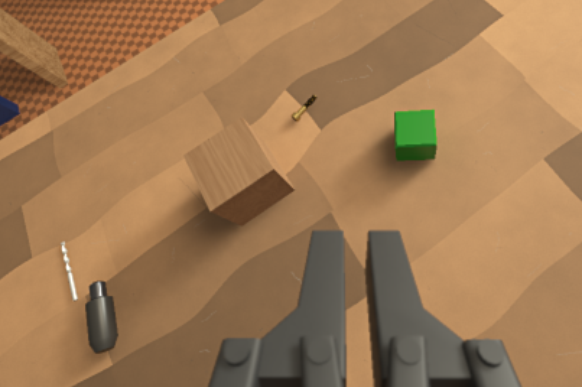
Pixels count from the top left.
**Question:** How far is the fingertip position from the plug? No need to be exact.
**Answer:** 25 centimetres

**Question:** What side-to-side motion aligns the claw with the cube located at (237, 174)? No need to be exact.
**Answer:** 7 centimetres to the left

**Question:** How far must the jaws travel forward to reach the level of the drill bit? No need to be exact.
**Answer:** 12 centimetres

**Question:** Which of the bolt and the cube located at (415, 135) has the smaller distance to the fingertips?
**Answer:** the cube

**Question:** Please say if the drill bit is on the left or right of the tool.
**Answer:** left

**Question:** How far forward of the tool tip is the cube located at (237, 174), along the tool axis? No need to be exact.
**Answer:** 12 centimetres

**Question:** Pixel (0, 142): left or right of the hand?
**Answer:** left

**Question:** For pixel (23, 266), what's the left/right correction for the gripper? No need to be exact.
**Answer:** 26 centimetres to the left

